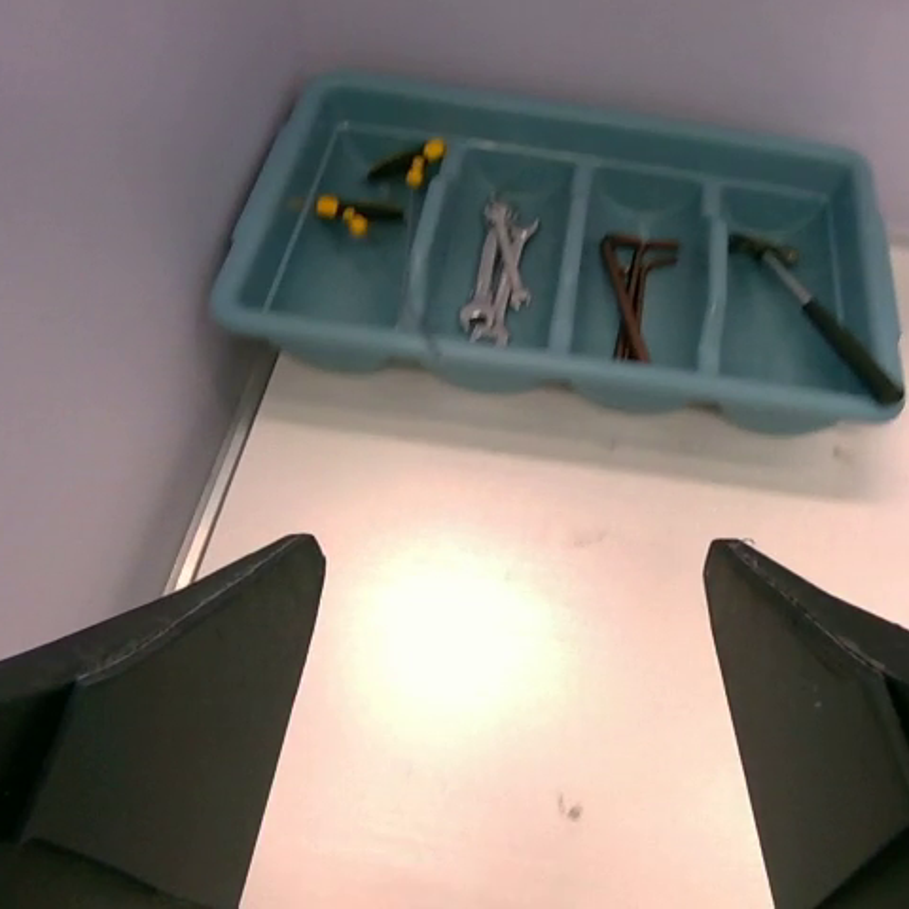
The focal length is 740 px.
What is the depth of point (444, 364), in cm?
52.6
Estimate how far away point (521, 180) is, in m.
0.687
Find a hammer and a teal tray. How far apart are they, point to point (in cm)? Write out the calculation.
Hammer: at (779, 256), depth ≈ 65.8 cm
Teal tray: at (341, 302), depth ≈ 61.1 cm
Offset in the image plane ≈ 38.1 cm
Depth offset = 65.8 - 61.1 = 4.7 cm
Straight-line distance = √(offset in the image plane² + depth offset²) = √(38.1² + 4.7²) = 38.4 cm
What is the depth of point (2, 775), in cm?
6.3
